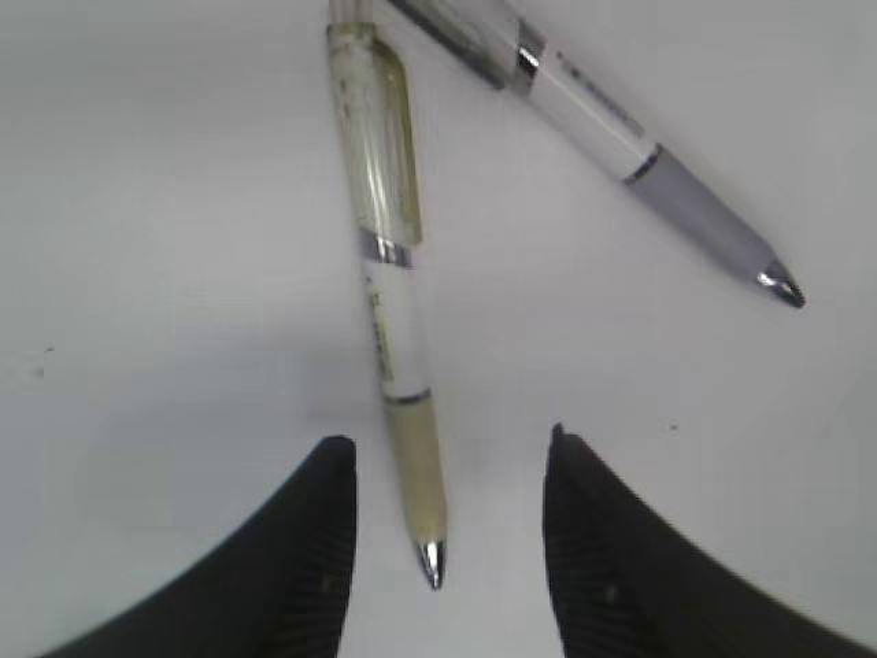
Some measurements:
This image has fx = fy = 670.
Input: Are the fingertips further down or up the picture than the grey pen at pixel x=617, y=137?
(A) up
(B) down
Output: (B)
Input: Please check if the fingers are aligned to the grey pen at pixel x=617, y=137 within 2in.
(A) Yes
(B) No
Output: (B)
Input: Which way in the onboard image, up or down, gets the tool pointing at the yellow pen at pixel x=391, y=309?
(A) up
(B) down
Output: (A)
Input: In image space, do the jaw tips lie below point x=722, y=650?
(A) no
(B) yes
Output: (A)
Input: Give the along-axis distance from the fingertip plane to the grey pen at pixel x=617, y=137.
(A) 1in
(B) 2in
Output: (B)
